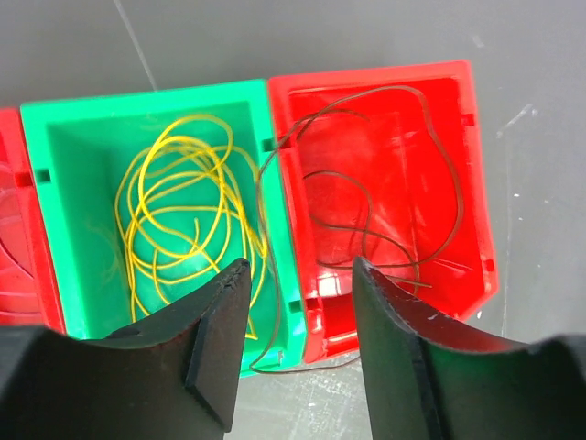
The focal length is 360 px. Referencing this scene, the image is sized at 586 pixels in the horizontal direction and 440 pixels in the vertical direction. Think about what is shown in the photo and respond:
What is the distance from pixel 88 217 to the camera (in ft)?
0.67

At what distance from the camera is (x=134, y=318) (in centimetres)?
24.7

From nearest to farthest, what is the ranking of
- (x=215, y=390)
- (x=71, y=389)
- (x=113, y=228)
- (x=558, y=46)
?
(x=71, y=389), (x=215, y=390), (x=113, y=228), (x=558, y=46)

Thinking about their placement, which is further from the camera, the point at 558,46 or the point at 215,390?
the point at 558,46

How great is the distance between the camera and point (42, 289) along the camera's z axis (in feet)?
0.61

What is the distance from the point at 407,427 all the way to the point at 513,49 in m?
0.33

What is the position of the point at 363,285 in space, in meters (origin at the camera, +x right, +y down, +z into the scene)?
(0.022, 0.021, 0.117)

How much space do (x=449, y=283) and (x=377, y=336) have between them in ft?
0.62

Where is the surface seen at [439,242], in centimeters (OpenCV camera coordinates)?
(10.5, 1.6, 26.3)

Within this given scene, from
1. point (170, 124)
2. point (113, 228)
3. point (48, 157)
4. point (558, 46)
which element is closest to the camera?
point (48, 157)

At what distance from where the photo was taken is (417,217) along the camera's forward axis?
28.1 centimetres

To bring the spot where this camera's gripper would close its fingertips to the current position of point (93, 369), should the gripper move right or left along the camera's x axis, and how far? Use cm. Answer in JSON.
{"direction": "left", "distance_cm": 2.7}

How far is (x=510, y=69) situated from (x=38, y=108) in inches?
13.30

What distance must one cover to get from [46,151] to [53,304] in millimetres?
80

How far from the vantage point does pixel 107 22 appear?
24.8 cm

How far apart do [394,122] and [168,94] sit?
0.17m

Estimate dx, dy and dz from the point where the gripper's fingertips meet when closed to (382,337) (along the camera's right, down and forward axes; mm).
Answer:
(21, 11, -58)

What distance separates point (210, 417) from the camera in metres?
0.09

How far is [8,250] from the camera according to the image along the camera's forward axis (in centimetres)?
23.7

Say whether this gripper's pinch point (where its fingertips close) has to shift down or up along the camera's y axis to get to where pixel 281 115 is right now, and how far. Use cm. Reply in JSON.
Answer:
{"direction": "up", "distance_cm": 7.5}

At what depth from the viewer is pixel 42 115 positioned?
0.17 meters

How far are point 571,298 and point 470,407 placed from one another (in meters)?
0.35

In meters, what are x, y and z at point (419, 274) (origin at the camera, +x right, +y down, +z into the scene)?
(0.099, 0.044, 0.289)

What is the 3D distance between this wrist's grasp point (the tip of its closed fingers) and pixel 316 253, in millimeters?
127

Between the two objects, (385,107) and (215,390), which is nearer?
(215,390)

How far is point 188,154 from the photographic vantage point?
0.830ft

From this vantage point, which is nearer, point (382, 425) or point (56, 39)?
point (382, 425)
